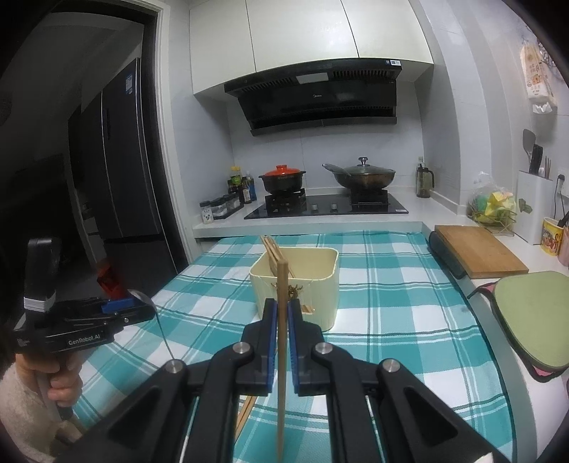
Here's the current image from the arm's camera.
Pixel [373, 302]: how much farther than pixel [175, 365]? 38.2 centimeters
I want to know how far pixel [367, 107] is from the camera. 94.7 centimeters
Pixel [314, 106] closer than 60 centimeters to the lens? no
In this image, which is closer: pixel [343, 388] or pixel [137, 163]? pixel [343, 388]
Kindly provide the distance between pixel [363, 160] and pixel [367, 107]. 34.4 centimeters
